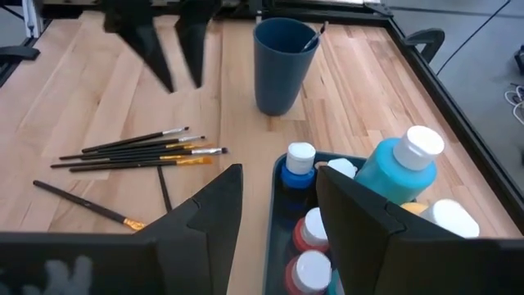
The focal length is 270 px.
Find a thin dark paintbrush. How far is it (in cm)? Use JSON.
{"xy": [159, 167], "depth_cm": 34.6}
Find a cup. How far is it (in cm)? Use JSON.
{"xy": [282, 34], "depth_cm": 37.3}
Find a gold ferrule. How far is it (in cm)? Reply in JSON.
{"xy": [132, 224], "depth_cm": 29.6}
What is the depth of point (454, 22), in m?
2.635
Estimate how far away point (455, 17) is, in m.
2.700
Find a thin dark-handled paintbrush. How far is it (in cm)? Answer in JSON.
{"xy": [101, 210], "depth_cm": 30.2}
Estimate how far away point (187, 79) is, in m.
0.456
